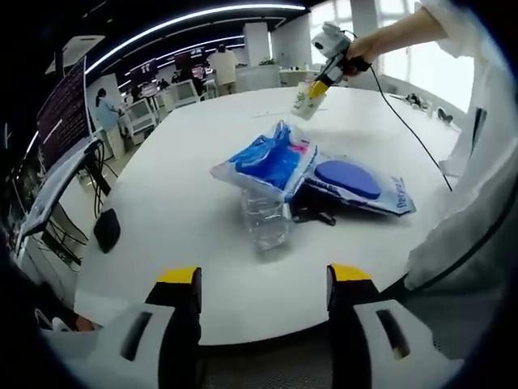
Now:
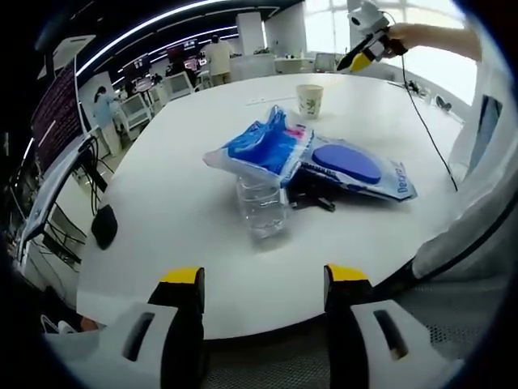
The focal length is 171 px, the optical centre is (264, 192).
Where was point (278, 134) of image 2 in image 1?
[282, 149]
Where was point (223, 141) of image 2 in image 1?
[229, 154]
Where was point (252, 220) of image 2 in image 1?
[256, 232]
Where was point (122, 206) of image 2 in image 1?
[126, 211]
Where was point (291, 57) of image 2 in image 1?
[296, 69]
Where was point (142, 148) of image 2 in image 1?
[148, 155]
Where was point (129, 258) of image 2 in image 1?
[132, 262]
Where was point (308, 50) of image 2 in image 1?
[313, 62]
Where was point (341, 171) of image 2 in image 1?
[343, 187]
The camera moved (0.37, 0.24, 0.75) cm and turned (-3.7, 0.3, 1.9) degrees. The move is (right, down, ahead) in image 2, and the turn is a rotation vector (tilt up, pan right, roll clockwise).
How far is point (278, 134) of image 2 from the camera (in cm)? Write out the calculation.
In image 1: (282, 149)
Lens distortion: small
Without the rotation = (282, 149) rotated by (3.7, -0.3, -1.9) degrees = (280, 137)
Parallax in y = 137 - 134 = 3 px, too small to triangulate
Estimated depth ≈ 21.8 cm
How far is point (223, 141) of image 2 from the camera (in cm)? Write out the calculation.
In image 1: (229, 154)
Lens distortion: small
Without the rotation = (229, 154) rotated by (3.7, -0.3, -1.9) degrees = (226, 143)
Parallax in x = 226 - 223 = 3 px, too small to triangulate
Estimated depth ≈ 36.1 cm
